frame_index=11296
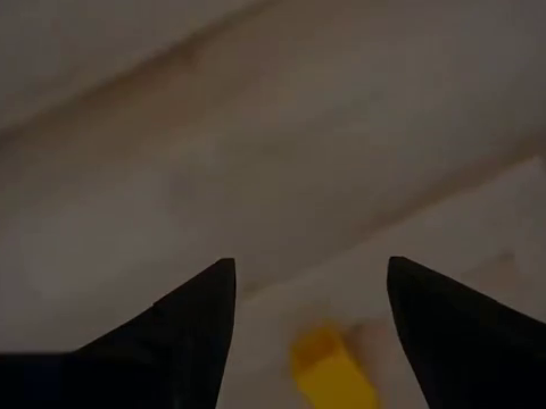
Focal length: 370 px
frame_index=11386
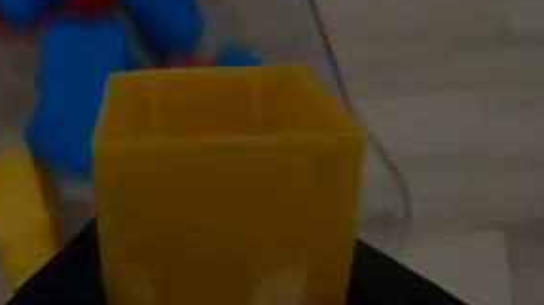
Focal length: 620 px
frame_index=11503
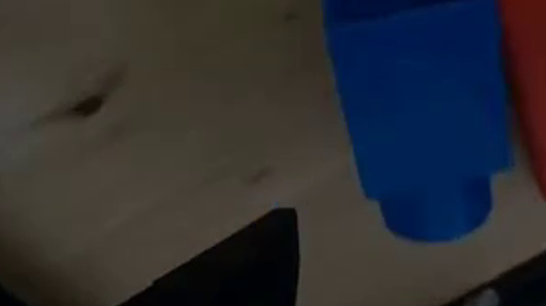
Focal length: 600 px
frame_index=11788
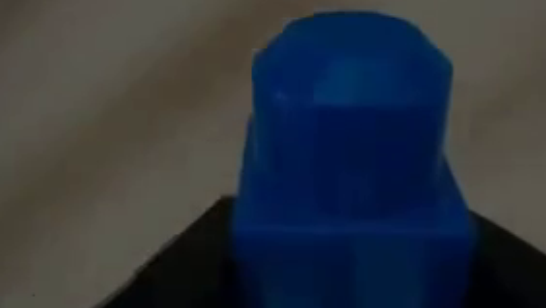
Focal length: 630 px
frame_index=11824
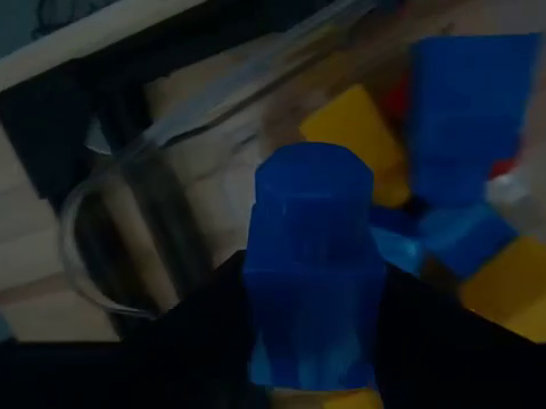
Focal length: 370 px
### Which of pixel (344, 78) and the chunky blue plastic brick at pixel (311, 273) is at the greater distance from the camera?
pixel (344, 78)

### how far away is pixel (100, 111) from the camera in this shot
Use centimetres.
19.2

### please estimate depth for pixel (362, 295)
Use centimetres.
7.9

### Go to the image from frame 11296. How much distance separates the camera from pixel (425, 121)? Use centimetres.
20.2

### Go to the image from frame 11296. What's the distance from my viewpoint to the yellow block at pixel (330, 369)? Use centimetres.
19.4

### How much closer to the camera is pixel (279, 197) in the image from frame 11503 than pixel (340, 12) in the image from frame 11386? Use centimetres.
14.9

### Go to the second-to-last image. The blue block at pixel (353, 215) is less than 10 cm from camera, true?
yes

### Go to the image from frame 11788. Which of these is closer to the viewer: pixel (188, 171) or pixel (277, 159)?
pixel (277, 159)

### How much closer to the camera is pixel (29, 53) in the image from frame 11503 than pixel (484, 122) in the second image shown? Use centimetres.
18.0

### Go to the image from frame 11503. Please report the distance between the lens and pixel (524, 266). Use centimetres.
18.2

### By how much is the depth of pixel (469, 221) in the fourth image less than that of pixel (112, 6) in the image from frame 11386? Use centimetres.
18.9

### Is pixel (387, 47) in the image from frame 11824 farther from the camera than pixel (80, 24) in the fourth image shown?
no

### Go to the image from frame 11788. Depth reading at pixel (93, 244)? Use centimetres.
25.8

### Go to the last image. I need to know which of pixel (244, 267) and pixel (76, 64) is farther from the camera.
pixel (76, 64)

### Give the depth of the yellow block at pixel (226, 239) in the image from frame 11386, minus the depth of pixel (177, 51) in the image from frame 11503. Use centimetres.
-8.0

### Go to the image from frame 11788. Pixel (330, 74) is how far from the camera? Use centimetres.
7.8

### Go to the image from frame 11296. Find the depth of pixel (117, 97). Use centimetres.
19.5

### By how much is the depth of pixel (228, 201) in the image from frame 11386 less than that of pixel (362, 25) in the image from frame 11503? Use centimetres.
4.4

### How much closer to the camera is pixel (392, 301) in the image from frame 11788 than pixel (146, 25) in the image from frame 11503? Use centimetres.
6.9

